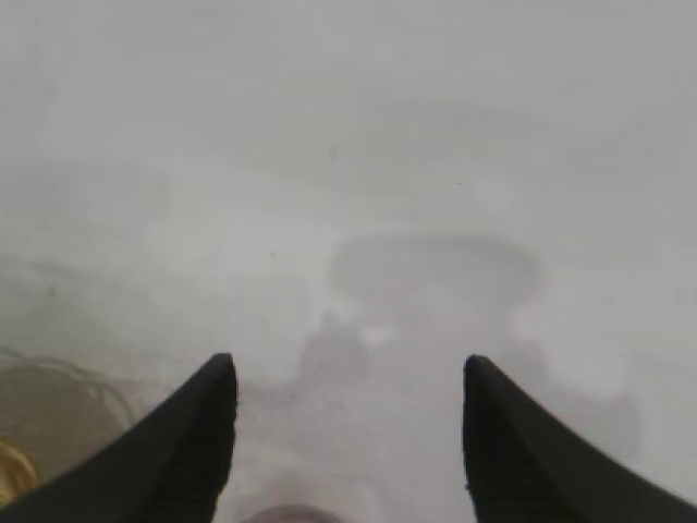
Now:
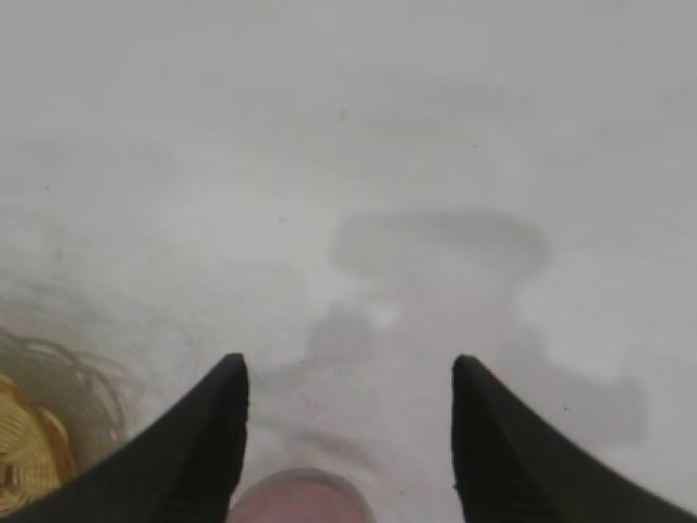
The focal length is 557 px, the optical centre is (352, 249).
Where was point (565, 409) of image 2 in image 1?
hidden
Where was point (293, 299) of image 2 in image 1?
[284, 323]
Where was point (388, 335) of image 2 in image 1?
[383, 359]
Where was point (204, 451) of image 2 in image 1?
on the gripper
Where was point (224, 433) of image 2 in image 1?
on the gripper
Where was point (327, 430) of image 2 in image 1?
[320, 462]
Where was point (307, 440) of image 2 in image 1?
[299, 473]
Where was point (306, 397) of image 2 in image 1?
[298, 426]
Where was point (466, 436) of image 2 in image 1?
on the gripper
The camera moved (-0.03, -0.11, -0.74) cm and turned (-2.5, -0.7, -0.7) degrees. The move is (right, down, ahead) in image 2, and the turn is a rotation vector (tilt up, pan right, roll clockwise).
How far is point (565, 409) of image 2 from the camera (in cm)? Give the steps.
Match in image 1: hidden, so can't triangulate
Estimated depth ≈ 20.4 cm
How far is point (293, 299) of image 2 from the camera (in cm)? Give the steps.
Match in image 1: (284, 323)
Lens distortion: small
With the camera's turn undone = (284, 323) rotated by (2.5, 0.7, 0.7) degrees = (290, 298)
Disparity in x = 290 - 293 = -3 px, too small to triangulate
Estimated depth ≈ 22.3 cm
